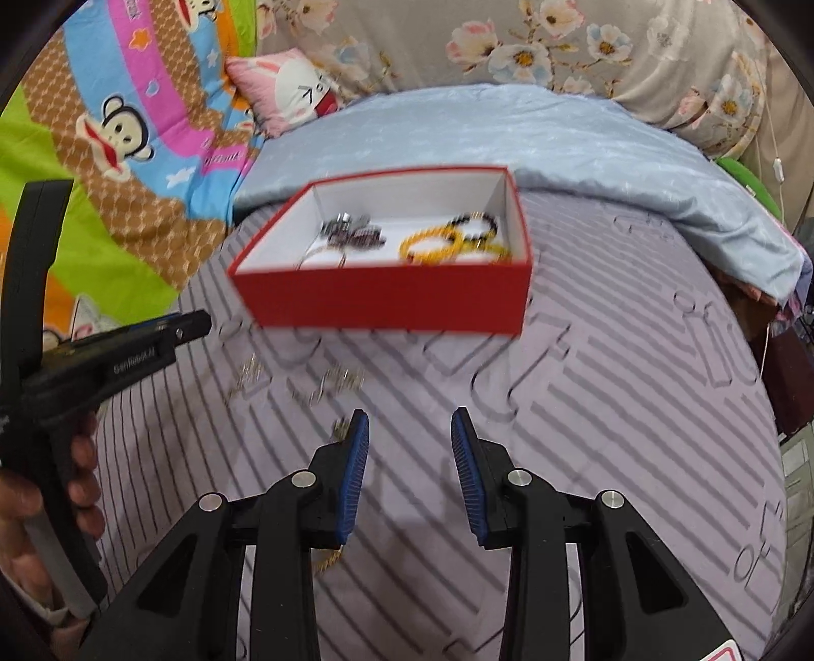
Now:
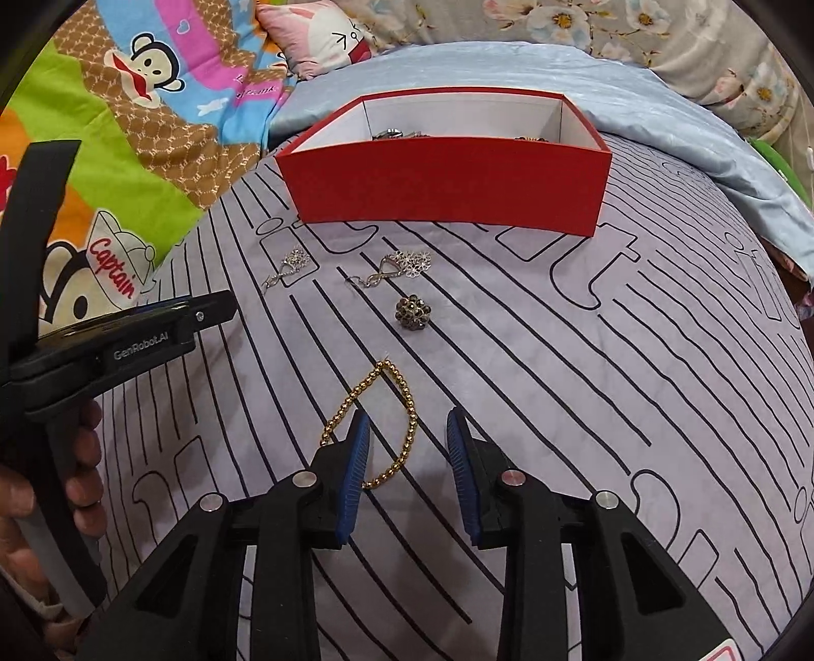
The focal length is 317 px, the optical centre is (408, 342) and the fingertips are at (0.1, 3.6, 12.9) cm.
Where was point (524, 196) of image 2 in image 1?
[449, 309]
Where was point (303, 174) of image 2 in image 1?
[253, 289]
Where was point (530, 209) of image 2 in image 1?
[459, 317]
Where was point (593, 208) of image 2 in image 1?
[518, 312]
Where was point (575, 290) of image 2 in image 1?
[494, 401]
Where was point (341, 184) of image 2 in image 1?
[287, 300]
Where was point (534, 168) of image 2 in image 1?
[462, 285]
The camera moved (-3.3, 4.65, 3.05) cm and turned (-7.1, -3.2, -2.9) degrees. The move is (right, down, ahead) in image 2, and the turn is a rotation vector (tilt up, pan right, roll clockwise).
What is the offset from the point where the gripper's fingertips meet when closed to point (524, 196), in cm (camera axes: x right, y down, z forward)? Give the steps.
Same point in image 1: (449, 309)
Lens distortion: too large to triangulate
Depth: about 17.6 cm
Right of the camera: about 7.4 cm
Down from the camera: about -9.3 cm
From the fingertips = (right, down, depth) - fingertips = (7.4, -9.3, 17.6) - (0.1, 3.6, 12.9) = (7.3, -12.9, 4.7) cm
Between the fingers? no
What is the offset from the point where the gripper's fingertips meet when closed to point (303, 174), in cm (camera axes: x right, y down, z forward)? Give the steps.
Same point in image 1: (253, 289)
Lens distortion: too large to triangulate
Depth: about 19.8 cm
Right of the camera: about -7.6 cm
Down from the camera: about -12.3 cm
From the fingertips = (right, down, depth) - fingertips = (-7.6, -12.3, 19.8) - (0.1, 3.6, 12.9) = (-7.7, -15.9, 6.9) cm
Between the fingers? no
